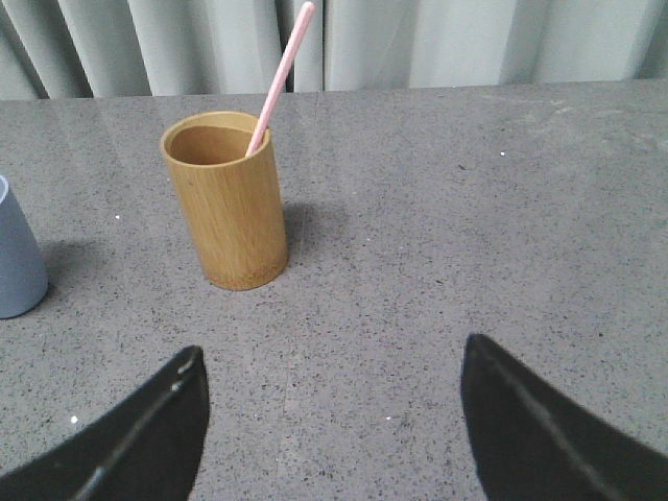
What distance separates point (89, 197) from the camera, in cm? It's 55.1 centimeters away.
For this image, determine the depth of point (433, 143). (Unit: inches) I'd estimate 23.6 inches.
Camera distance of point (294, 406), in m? That's 0.360 meters.
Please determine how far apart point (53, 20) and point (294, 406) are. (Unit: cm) They're about 61.7 centimeters apart.
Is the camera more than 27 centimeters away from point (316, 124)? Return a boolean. true
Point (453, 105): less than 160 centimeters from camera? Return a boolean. true
